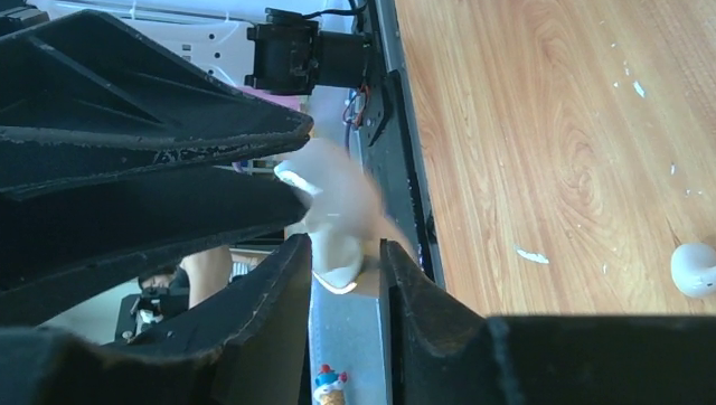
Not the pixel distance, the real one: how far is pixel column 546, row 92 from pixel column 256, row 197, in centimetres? Close to 17.7 cm.
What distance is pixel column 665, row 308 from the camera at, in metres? Around 0.184 m.
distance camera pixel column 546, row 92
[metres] It's roughly 0.256 m from the lens.
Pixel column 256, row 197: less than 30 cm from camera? yes
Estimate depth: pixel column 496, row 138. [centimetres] Estimated at 30.3 cm.
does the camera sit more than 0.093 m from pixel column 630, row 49 yes
